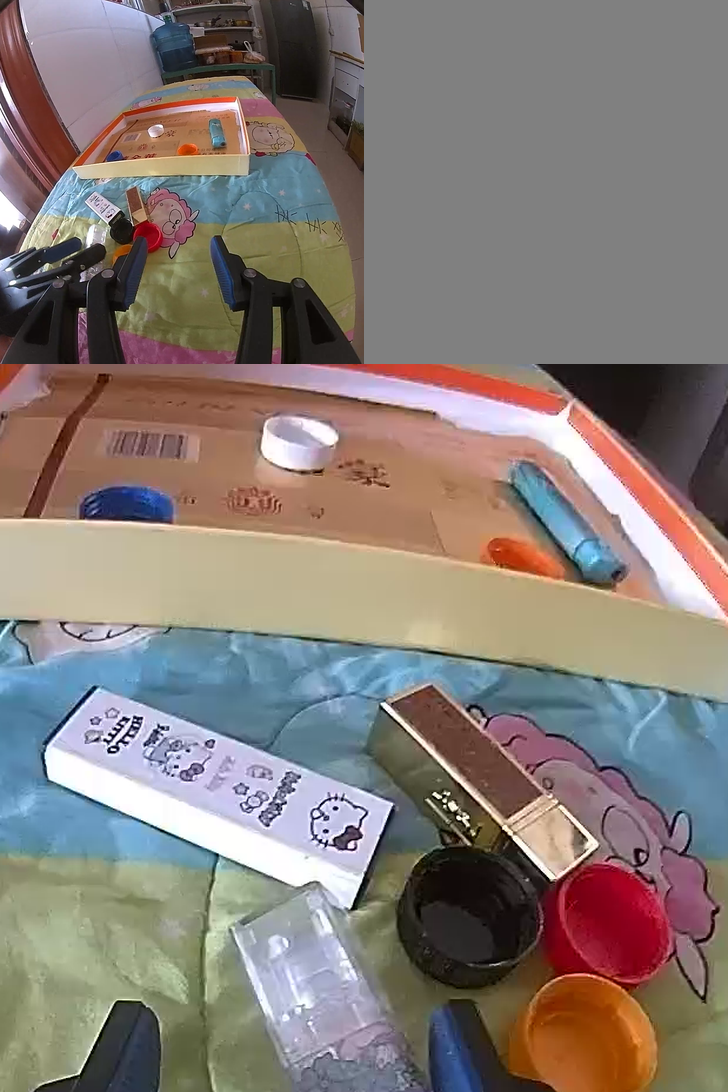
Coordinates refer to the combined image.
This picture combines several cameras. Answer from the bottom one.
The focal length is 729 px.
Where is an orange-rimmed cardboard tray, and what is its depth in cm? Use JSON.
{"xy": [312, 585], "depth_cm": 19.0}
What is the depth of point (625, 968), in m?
0.15
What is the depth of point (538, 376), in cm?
50.3
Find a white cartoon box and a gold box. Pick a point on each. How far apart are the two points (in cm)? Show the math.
White cartoon box: at (216, 807), depth ~ 15.2 cm
Gold box: at (474, 778), depth ~ 16.1 cm
Offset across the image ~ 5.7 cm
Depth offset = 16.1 - 15.2 = 0.9 cm
Distance = sqrt(offset across the image**2 + depth offset**2) = sqrt(5.7**2 + 0.9**2) = 5.8 cm
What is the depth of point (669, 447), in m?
2.02
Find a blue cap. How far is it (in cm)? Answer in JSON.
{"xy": [128, 503], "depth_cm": 21.7}
